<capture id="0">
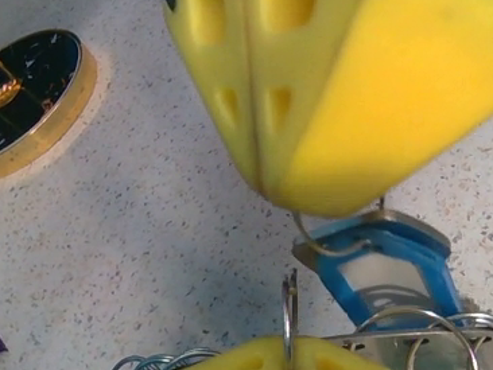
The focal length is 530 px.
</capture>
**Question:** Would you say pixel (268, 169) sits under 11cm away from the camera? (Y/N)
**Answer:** Y

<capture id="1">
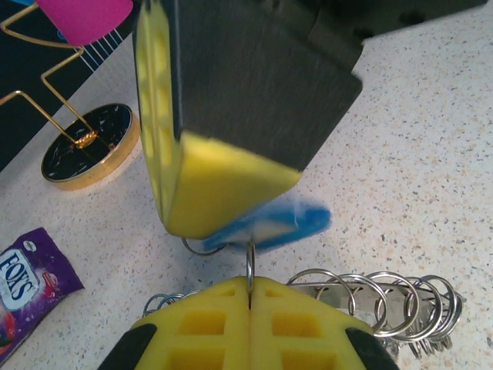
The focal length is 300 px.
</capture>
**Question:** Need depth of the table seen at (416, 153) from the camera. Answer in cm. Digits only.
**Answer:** 26.3

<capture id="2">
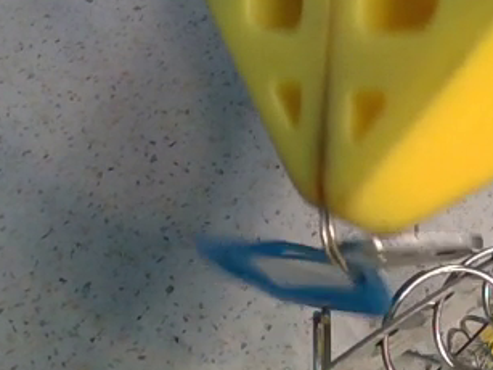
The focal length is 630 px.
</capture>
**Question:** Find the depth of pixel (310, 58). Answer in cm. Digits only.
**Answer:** 7.7

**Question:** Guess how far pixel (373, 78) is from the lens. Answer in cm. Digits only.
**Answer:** 7.0

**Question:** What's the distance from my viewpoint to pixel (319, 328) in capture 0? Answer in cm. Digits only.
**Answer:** 24.5

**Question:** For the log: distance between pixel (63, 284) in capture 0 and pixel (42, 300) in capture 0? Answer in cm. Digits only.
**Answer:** 1.6

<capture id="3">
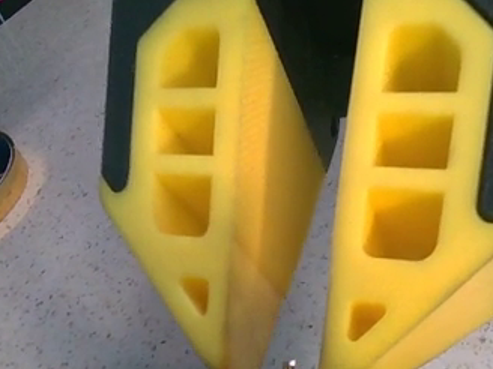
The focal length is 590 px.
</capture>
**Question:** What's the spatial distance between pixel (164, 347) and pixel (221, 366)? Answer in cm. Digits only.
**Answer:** 23.4

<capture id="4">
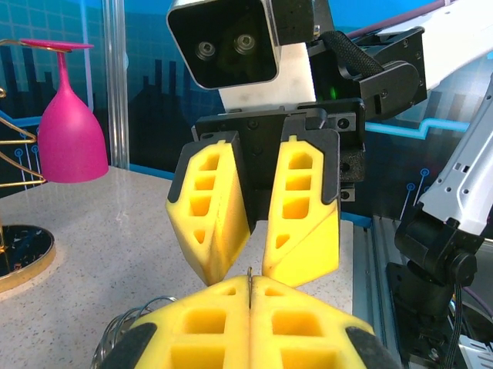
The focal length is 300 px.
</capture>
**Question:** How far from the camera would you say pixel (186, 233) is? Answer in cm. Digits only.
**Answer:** 11.8

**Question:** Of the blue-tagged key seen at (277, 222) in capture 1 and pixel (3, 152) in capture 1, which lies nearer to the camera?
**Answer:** blue-tagged key seen at (277, 222) in capture 1

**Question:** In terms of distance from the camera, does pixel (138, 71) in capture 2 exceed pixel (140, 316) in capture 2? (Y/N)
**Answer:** Y

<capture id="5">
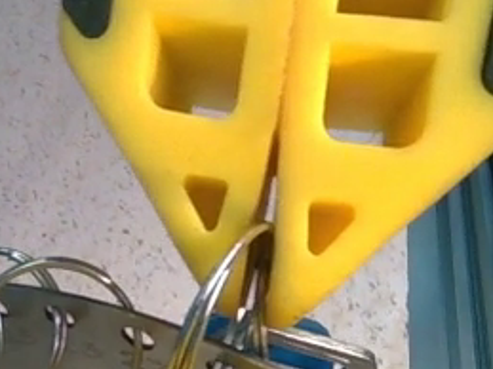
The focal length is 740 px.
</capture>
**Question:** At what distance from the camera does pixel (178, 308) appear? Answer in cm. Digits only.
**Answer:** 36.9

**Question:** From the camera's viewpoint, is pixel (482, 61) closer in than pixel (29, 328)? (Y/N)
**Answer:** Y

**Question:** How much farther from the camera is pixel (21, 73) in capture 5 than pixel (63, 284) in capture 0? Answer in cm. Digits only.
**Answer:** 15.0

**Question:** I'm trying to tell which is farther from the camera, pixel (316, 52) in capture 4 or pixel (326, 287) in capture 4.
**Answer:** pixel (326, 287) in capture 4

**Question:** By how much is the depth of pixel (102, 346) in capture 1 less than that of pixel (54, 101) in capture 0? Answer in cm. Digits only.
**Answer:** 15.2

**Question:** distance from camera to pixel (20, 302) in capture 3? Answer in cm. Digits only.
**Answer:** 36.8

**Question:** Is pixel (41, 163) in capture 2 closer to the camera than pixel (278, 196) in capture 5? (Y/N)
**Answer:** N

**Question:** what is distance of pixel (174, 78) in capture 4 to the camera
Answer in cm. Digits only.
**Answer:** 78.5

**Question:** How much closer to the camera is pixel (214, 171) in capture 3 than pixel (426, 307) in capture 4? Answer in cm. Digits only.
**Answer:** 30.2

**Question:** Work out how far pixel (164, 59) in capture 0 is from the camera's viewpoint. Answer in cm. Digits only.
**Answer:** 41.9

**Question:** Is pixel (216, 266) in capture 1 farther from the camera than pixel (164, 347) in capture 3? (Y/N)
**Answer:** N

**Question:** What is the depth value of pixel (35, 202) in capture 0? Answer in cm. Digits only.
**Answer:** 38.5

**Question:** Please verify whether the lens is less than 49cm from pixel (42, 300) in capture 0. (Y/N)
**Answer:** Y

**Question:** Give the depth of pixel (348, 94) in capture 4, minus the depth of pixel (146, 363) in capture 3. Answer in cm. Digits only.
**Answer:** -8.6

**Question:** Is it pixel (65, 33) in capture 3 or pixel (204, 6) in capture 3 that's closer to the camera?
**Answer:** pixel (204, 6) in capture 3

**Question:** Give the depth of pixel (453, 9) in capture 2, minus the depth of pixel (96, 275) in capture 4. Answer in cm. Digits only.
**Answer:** -36.9

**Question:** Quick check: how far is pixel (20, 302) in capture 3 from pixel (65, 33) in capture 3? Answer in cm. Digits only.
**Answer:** 40.3

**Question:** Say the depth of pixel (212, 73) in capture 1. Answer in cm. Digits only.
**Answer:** 6.4

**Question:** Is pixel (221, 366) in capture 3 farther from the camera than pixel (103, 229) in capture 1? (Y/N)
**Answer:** N

